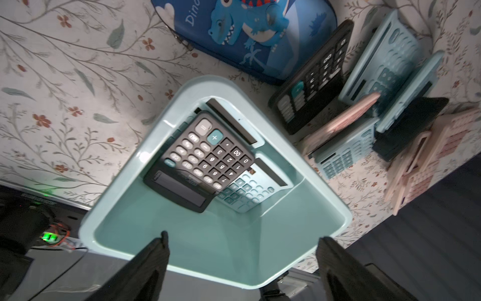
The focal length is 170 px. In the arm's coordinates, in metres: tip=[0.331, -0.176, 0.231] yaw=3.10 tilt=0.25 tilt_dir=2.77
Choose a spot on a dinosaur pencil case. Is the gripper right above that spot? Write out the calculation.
Dinosaur pencil case: at (247, 39)
Where the gripper would land: (211, 123)
Gap right in the picture ~ 0.053 m
Gap up in the picture ~ 0.093 m
Picture right, in the arm's axes = (cos(yaw), sin(yaw)) = (cos(3.10), sin(3.10)) = (-0.999, 0.042)
Picture up, in the arm's axes = (-sin(yaw), cos(yaw)) = (-0.042, -0.999)
Move = gap right * picture right + gap up * picture up = 0.053 * (-0.999, 0.042) + 0.093 * (-0.042, -0.999) = (-0.057, -0.091) m
Goal = tip + move = (0.331, -0.176) + (-0.057, -0.091) = (0.274, -0.267) m
Length of the move = sqrt((-0.057)**2 + (-0.091)**2) = 0.107 m
Lined up (within 0.02 m)? 0.107 >= 0.02, so no
